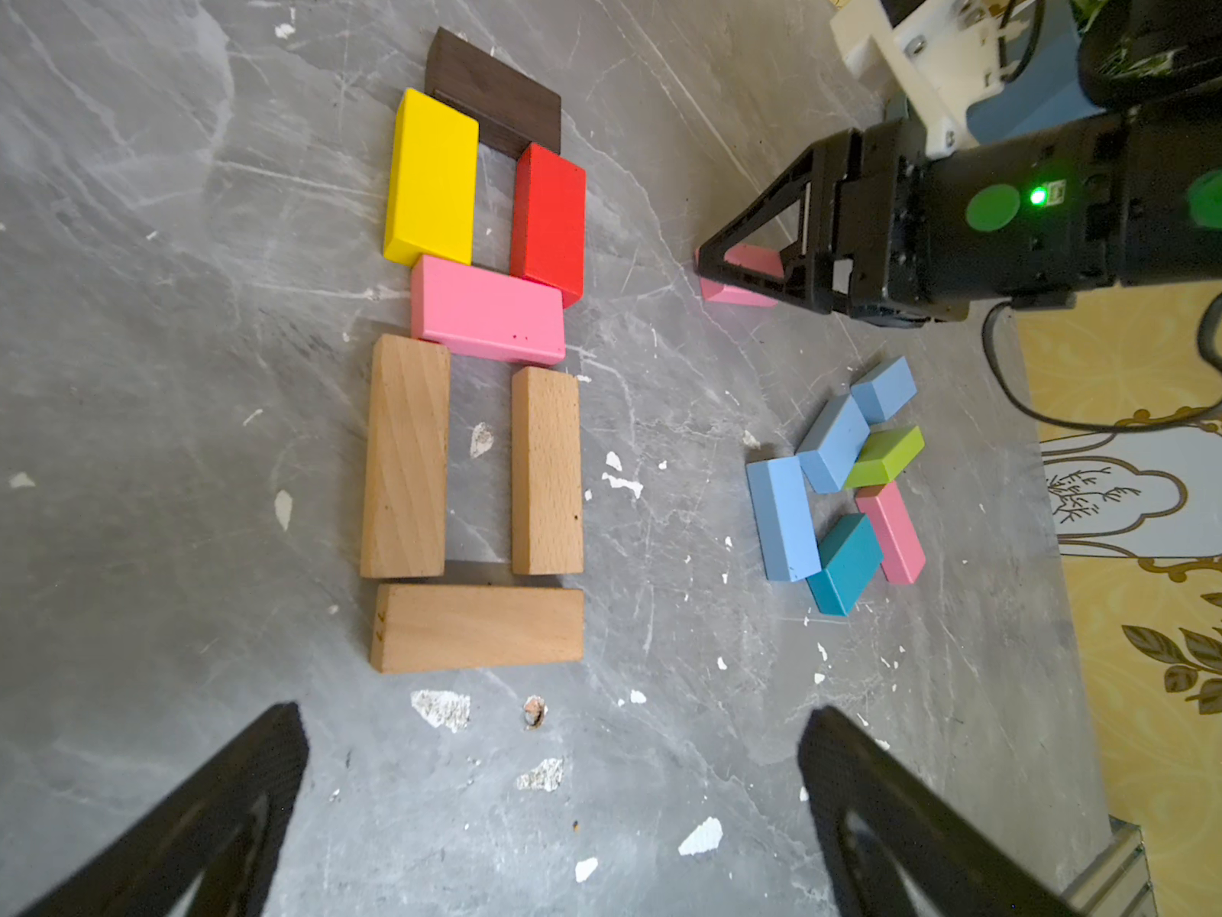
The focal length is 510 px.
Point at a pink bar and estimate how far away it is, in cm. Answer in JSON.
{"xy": [496, 316], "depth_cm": 19.4}
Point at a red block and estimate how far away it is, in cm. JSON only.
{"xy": [547, 240], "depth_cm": 21.5}
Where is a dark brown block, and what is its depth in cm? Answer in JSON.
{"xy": [476, 84], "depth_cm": 20.9}
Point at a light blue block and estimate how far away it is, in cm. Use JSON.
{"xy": [777, 482], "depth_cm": 27.0}
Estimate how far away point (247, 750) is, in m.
0.085
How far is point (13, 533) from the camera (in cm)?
12.7
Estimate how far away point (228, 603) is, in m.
0.147
